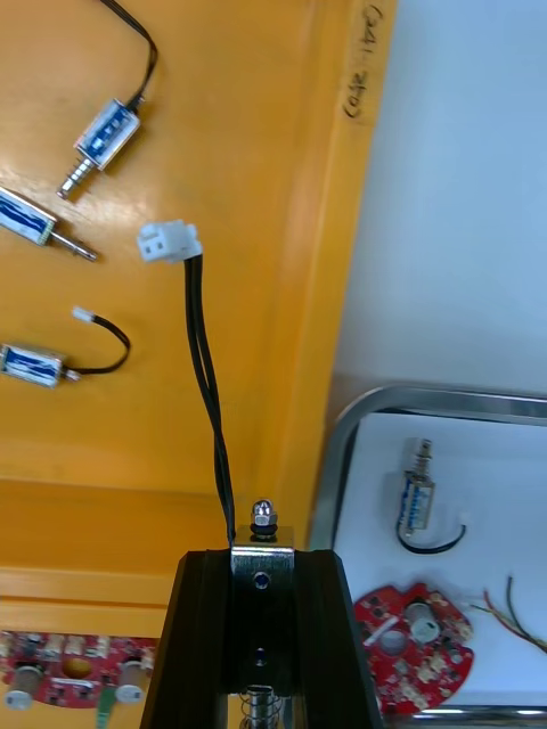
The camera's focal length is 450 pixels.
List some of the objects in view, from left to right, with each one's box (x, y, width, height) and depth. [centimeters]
red circuit board: [0, 631, 157, 77], 27.3 cm
yellow plastic tray: [0, 0, 394, 636], 22.4 cm
silver metal tray: [310, 385, 237, 339], 27.3 cm
red circuit board: [354, 583, 120, 131], 28.8 cm

